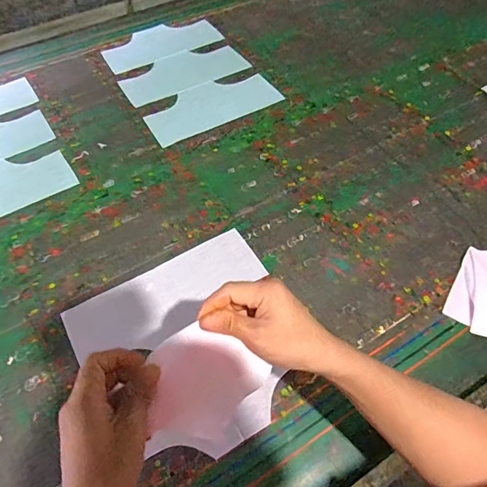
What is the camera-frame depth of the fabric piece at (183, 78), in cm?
98.5
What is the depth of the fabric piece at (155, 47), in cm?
106.0
